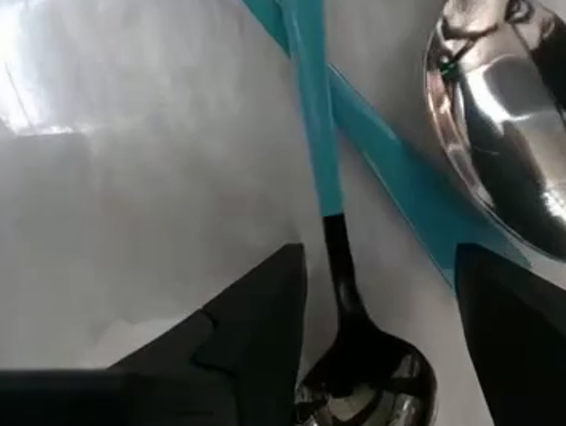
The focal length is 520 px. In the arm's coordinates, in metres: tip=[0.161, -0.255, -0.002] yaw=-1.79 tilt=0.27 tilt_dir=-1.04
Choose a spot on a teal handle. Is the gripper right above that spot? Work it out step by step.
Teal handle: at (323, 188)
Spot straight below the gripper: (364, 250)
Error right in the picture ≈ -0.011 m
Error up in the picture ≈ 0.017 m
Picture right, in the arm's axes = (cos(yaw), sin(yaw)) = (cos(-1.79), sin(-1.79)) = (-0.217, -0.976)
Picture up, in the arm's axes = (-sin(yaw), cos(yaw)) = (0.976, -0.217)
Move = error right × picture right + error up × picture up = -0.011 × (-0.217, -0.976) + 0.017 × (0.976, -0.217) = (0.019, 0.007) m
New position = tip + move = (0.161, -0.255) + (0.019, 0.007) = (0.180, -0.248) m
Length of the move = √(0.019² + 0.007²) = 0.02025 m
Lined up (within 0.02 m)? 0.02025 ≥ 0.02, so no
